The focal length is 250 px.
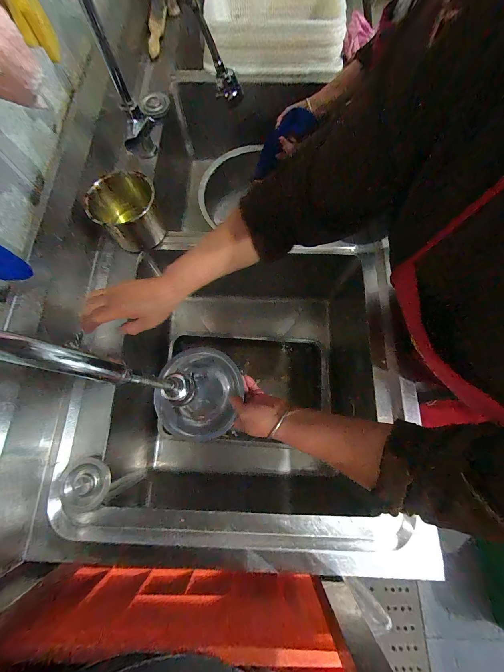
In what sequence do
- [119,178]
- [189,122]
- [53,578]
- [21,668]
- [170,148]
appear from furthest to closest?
[170,148] → [189,122] → [119,178] → [53,578] → [21,668]

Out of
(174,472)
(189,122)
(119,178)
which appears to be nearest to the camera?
(119,178)

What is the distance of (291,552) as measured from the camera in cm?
41.2

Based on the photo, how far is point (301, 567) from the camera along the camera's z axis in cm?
40.2

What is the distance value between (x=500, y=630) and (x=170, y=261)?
76.7cm

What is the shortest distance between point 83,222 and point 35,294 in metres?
0.205

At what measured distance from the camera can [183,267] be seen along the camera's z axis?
0.388 m

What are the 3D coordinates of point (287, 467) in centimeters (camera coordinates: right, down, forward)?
(9.0, 33.4, 64.6)

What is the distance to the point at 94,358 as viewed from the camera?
23.2 cm

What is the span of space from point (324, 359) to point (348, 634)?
0.508m

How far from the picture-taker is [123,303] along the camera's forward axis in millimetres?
393

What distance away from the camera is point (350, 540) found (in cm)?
41.6

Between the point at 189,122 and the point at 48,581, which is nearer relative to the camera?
the point at 48,581

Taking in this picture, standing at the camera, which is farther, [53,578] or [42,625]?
[53,578]

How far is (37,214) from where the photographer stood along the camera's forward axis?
46.7cm

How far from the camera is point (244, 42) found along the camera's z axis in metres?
0.705

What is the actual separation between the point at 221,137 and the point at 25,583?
115.9 centimetres

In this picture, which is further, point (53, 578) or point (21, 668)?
point (53, 578)

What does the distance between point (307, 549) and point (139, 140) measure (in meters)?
0.890

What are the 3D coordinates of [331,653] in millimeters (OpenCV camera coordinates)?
(103, 409, 328)

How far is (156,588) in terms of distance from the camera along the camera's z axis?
0.443m

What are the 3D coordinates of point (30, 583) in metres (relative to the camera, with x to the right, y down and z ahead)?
(-0.338, 0.378, 0.389)

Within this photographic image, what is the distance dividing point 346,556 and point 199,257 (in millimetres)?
525
